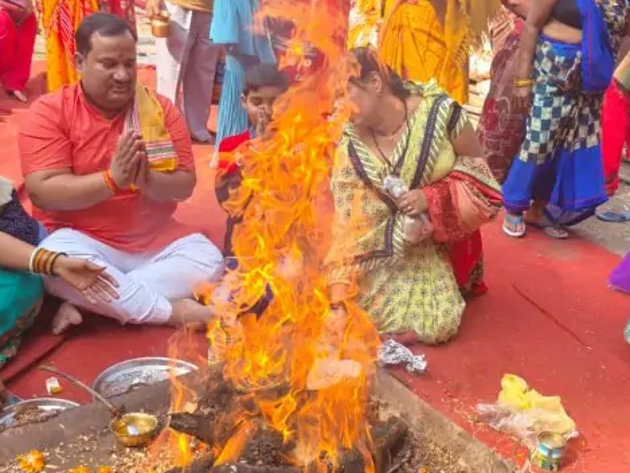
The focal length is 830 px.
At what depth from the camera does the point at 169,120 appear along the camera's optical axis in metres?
4.42

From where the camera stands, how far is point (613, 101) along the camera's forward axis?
6.55 m

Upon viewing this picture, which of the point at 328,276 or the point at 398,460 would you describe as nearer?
the point at 398,460

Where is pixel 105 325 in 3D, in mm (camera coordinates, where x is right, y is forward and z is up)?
(-1100, 4349, -469)

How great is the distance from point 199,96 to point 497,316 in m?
3.74

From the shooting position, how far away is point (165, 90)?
7395mm

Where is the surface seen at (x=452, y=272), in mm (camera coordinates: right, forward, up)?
(764, 4619, -198)

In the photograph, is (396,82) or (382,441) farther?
(396,82)

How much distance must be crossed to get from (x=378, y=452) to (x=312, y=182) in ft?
3.84

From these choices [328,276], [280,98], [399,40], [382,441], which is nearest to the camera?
[382,441]

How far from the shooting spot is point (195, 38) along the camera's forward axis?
7034 mm

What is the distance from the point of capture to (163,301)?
14.1 feet

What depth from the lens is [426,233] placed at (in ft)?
14.3

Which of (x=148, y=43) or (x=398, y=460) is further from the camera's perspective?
(x=148, y=43)

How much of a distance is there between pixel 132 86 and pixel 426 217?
1.66 meters

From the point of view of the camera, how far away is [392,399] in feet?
11.4

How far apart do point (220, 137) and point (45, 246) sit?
8.17 ft

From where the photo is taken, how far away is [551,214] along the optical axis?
604 centimetres

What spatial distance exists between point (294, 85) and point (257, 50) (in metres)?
2.82

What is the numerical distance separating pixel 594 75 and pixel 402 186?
6.23 feet

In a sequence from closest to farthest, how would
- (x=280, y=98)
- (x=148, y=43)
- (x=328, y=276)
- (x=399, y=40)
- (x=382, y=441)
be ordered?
(x=382, y=441), (x=280, y=98), (x=328, y=276), (x=399, y=40), (x=148, y=43)

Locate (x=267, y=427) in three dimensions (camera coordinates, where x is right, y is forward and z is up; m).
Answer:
(-0.17, 3.01, -0.70)

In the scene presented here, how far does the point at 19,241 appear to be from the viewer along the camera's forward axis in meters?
3.84
